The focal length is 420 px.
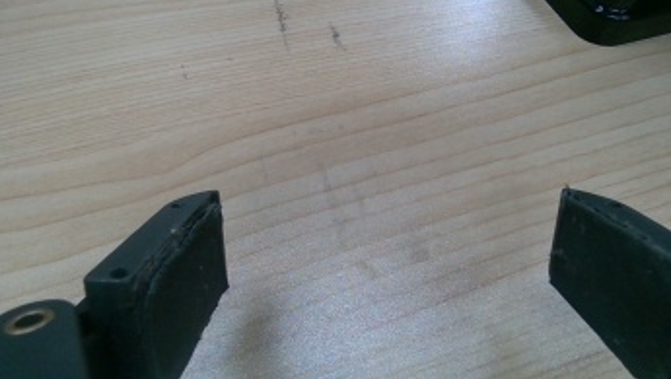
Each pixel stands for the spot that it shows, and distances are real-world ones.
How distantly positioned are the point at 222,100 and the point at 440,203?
89 mm

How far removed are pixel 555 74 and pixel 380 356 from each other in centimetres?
12.6

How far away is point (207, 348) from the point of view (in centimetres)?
11.4

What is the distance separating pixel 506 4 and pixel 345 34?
0.074 meters

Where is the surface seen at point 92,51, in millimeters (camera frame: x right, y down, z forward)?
(-102, -58, 178)

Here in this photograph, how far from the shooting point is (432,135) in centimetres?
14.9

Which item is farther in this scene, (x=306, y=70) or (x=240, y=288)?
(x=306, y=70)

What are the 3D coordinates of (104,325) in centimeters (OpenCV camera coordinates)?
(-3.5, 2.1, 6.4)

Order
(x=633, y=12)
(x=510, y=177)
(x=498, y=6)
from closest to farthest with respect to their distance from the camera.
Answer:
(x=510, y=177), (x=633, y=12), (x=498, y=6)

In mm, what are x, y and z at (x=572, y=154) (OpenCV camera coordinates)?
(81, -12, 142)

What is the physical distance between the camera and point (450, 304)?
0.385 ft

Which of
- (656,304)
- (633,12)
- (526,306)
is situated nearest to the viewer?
(656,304)

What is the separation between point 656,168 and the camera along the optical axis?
5.45 inches

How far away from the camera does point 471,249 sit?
126mm

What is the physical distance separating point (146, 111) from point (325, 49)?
0.074 metres

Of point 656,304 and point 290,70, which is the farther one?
point 290,70

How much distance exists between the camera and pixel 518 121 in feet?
0.493

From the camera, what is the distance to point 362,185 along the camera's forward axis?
0.139 m

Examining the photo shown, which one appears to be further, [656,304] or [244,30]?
[244,30]

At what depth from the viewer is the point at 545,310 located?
0.115m

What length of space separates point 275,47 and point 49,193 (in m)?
0.098

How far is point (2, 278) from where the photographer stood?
0.126 m

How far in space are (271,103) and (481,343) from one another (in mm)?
107
